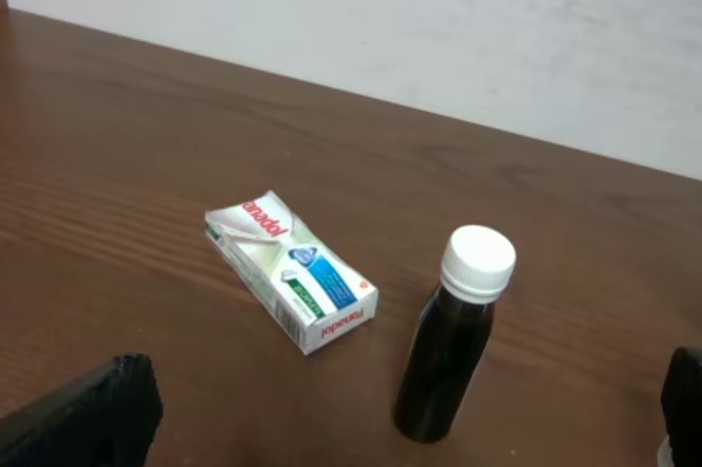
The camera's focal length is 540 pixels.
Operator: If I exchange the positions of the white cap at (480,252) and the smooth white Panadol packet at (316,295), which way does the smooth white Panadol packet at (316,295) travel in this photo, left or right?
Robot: right
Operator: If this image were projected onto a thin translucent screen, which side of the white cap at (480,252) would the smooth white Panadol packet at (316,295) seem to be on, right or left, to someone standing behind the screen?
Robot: right
